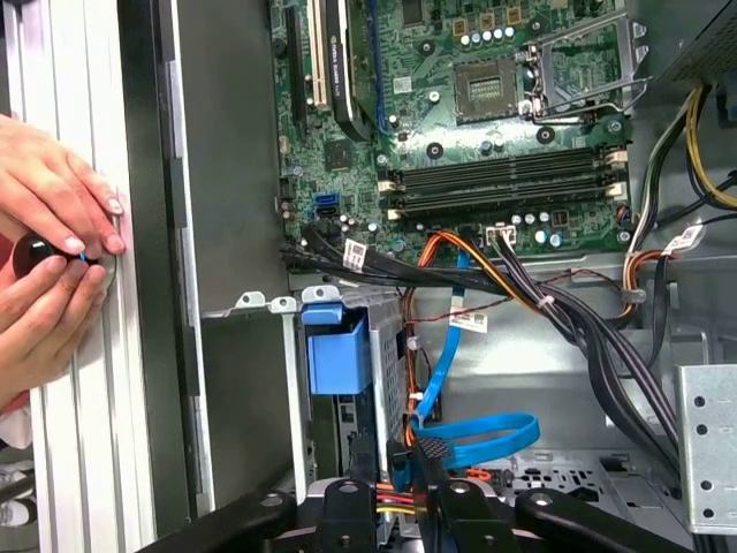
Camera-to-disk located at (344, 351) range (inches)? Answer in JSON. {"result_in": 7.9}
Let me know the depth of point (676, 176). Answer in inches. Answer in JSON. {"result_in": 11.7}
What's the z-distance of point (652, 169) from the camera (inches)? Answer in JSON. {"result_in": 11.5}
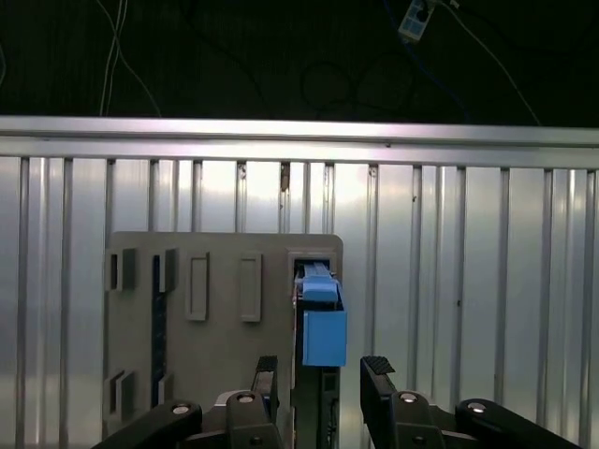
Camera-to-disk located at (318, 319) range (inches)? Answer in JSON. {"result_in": 7.0}
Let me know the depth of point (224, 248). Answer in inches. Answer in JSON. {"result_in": 12.9}
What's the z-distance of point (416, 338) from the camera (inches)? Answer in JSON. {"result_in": 13.3}
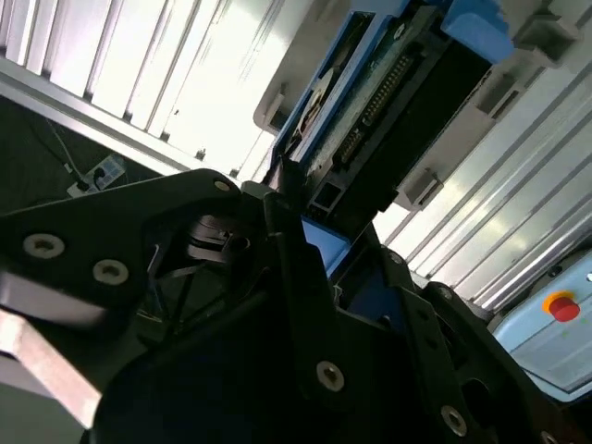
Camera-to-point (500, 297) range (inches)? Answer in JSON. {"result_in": 19.4}
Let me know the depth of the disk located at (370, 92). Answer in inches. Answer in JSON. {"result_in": 4.4}
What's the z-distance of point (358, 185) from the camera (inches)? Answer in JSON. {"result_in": 4.7}
